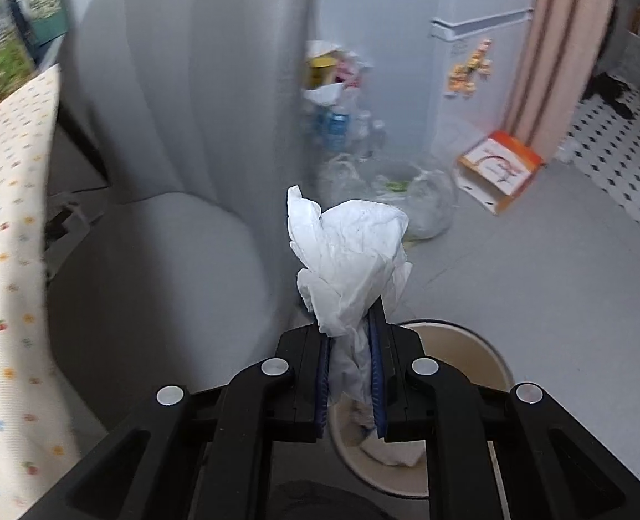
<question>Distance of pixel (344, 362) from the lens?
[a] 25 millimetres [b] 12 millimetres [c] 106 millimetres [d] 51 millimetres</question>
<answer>c</answer>
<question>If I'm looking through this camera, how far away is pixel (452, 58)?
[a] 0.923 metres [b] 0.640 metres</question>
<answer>b</answer>
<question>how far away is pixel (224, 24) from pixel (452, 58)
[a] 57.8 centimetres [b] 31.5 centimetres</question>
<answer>a</answer>
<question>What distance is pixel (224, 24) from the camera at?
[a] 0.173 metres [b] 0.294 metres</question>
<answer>b</answer>
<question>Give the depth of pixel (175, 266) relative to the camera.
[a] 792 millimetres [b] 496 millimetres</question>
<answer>b</answer>
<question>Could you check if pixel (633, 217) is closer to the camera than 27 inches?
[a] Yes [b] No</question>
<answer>b</answer>
